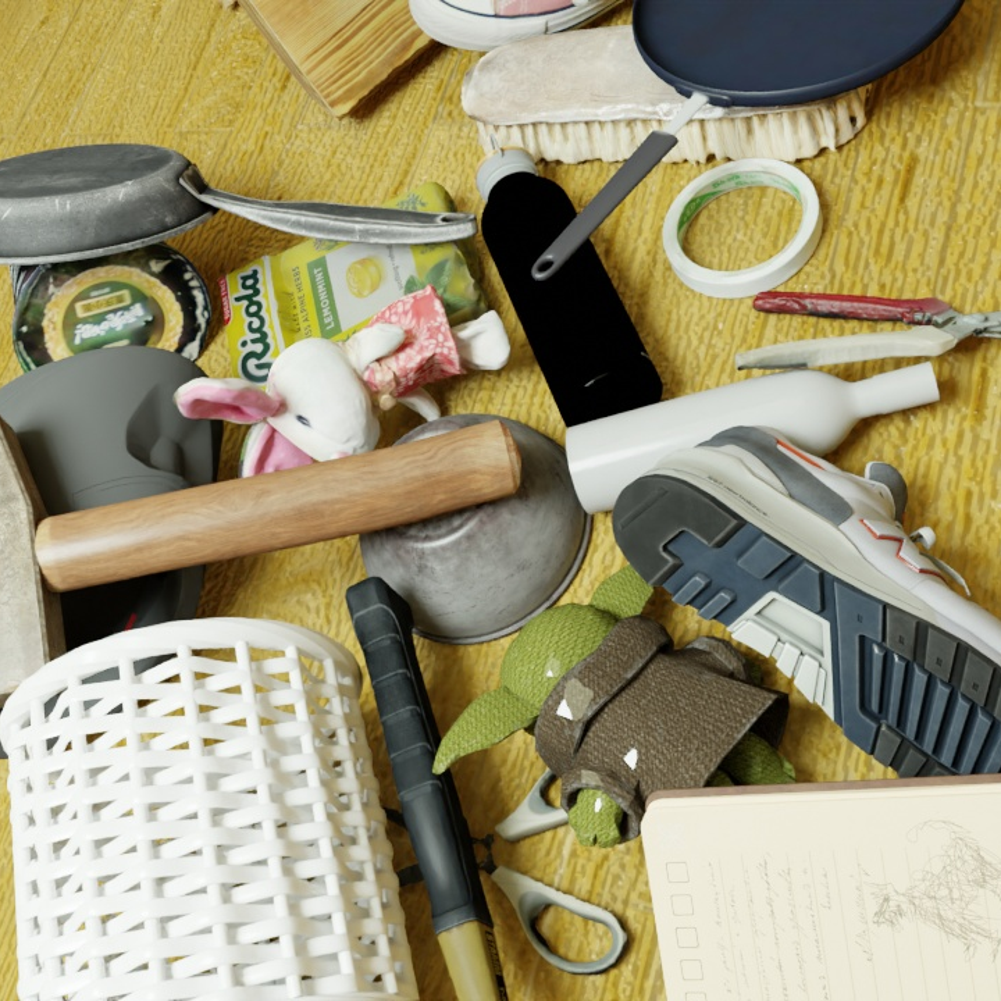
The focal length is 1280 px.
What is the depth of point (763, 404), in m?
0.673
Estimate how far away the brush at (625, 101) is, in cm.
82.8
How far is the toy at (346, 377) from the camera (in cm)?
77.4
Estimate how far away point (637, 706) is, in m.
0.595
